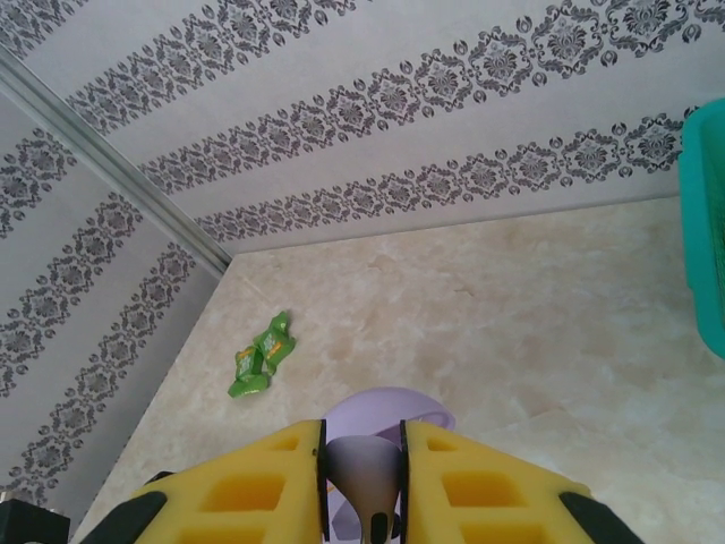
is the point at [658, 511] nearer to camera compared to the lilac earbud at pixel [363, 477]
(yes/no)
No.

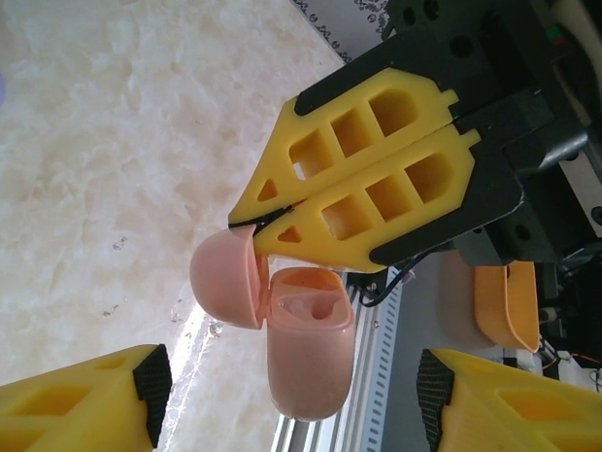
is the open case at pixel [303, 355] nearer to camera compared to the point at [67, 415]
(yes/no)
No.

